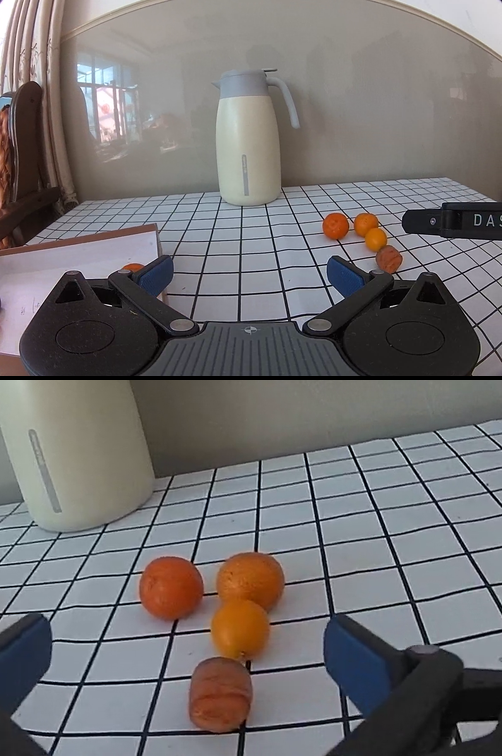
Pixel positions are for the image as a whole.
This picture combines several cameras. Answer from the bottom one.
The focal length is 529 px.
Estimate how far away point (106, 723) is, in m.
0.244
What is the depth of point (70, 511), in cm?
46.5
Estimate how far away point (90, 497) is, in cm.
46.4
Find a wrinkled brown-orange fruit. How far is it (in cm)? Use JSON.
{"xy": [220, 694], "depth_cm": 21.3}
